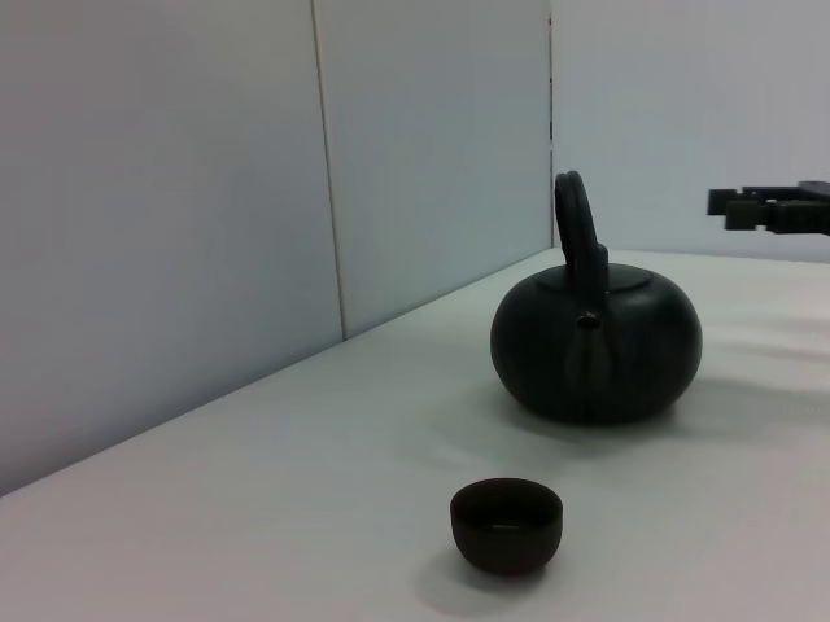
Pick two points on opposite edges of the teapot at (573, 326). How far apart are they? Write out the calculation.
Physical size ≈ 11.4 cm
Opposite edges: (506, 387), (639, 268)
Size in pixels = sqrt((639 - 506)^2 + (387 - 268)^2) = 178 px
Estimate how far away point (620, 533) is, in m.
0.385
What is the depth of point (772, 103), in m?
0.821
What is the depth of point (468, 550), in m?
0.356
